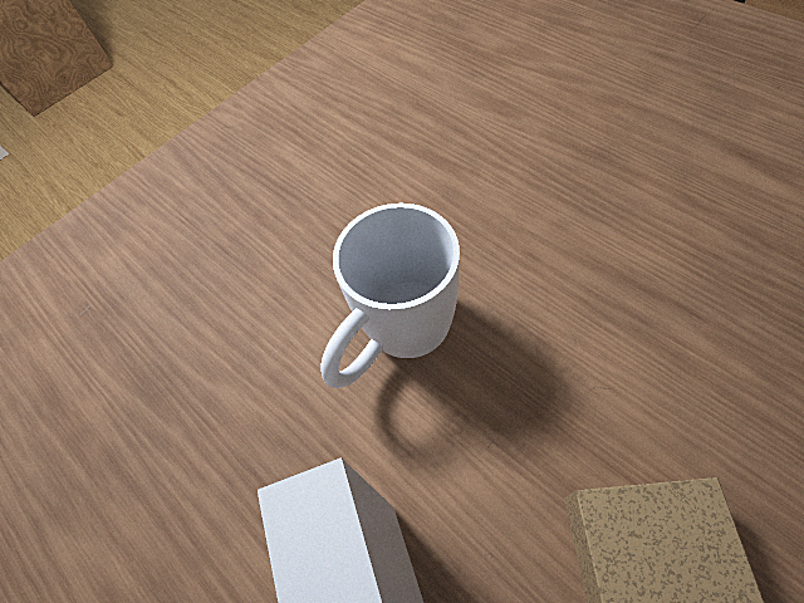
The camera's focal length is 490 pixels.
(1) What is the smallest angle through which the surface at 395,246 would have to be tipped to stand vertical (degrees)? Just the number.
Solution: 3
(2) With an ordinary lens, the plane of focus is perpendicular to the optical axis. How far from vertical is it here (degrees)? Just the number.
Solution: 61
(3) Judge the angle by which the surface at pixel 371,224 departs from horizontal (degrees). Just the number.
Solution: 90
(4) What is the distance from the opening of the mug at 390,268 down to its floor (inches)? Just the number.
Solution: 3.0
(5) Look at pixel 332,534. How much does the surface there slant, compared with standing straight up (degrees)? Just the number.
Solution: 90
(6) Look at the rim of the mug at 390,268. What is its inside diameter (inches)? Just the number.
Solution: 2.5
